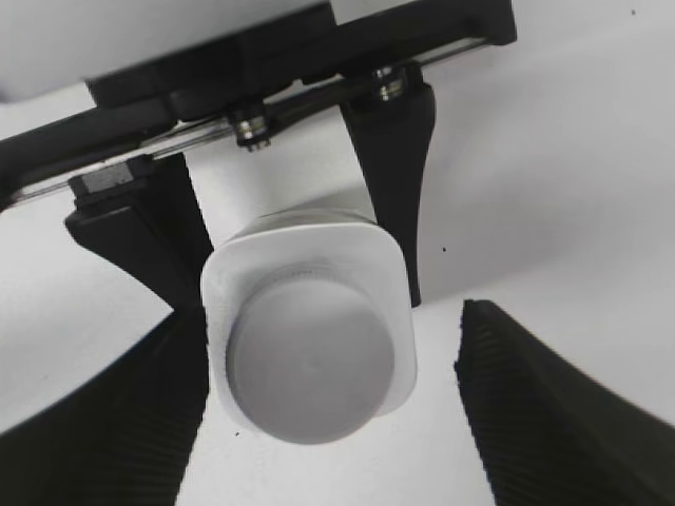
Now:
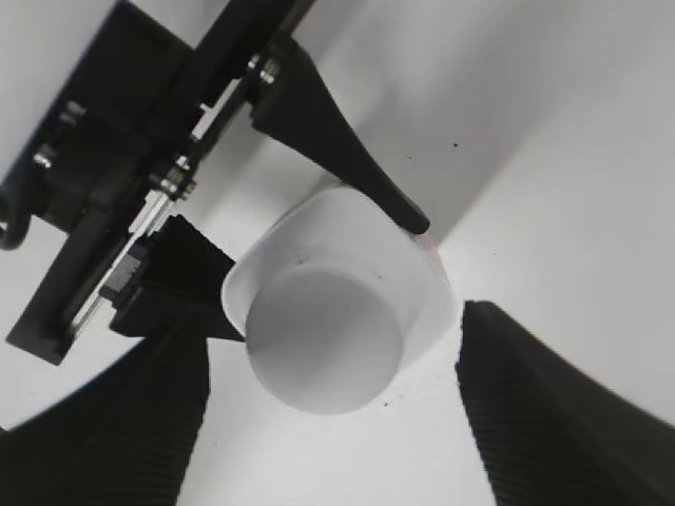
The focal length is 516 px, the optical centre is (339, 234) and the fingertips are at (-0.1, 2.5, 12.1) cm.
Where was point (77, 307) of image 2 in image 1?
[39, 178]
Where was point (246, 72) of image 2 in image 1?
[372, 77]
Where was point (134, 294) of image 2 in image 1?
[116, 209]
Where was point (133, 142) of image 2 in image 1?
[246, 77]
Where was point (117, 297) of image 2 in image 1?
[84, 197]
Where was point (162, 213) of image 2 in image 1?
[184, 146]
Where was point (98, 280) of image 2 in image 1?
[78, 167]
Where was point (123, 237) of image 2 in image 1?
[134, 144]
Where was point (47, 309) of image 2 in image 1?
[14, 160]
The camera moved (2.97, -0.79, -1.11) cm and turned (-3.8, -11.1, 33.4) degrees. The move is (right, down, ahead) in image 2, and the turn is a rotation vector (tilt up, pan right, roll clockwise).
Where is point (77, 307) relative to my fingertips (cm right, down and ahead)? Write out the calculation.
Match in image 1: (39, 178)
Lens distortion: small
With the camera's turn undone = (39, 178) rotated by (3.8, 11.1, -33.4) degrees = (164, 284)
Disparity in x = 164 − 77 = 87 px
Pixels from centre = 164 − 339 = -175 px
Depth = (focal length × move right − pixels from centre × move ahead) / disparity = (516 × 2.97 − (-175) × (-1.11)) / 87 = (1532.52 − 194.25) / 87 = 1338.27 / 87 = 15.4 cm
Right of the camera = (x − centre x) × depth / focal length = (77 − 339) × 15.4 / 516 = -7.8 cm
Down from the camera = (y − centre y) × depth / focal length = (307 − 234) × 15.4 / 516 = 2.2 cm
From the fingertips = (right, down, depth) − fingertips = (-7.8, 2.2, 15.4) − (-0.1, 2.5, 12.1) = (-7.7, -0.3, 3.3) cm
Between the fingers? no
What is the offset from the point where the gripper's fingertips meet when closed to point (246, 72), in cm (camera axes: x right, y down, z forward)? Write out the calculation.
Match in image 1: (372, 77)
Lens distortion: small
With the camera's turn undone = (372, 77) rotated by (3.8, 11.1, -33.4) degrees = (364, 17)
Disparity in x = 364 − 246 = 118 px
Pixels from centre = 364 − 339 = 25 px
Depth = (focal length × move right − pixels from centre × move ahead) / disparity = (516 × 2.97 − 25 × (-1.11)) / 118 = (1532.52 − (-27.75)) / 118 = 1560.27 / 118 = 13.2 cm
Right of the camera = (x − centre x) × depth / focal length = (246 − 339) × 13.2 / 516 = -2.4 cm
Down from the camera = (y − centre y) × depth / focal length = (72 − 234) × 13.2 / 516 = -4.1 cm
From the fingertips = (right, down, depth) − fingertips = (-2.4, -4.1, 13.2) − (-0.1, 2.5, 12.1) = (-2.3, -6.6, 1.1) cm
Between the fingers? no
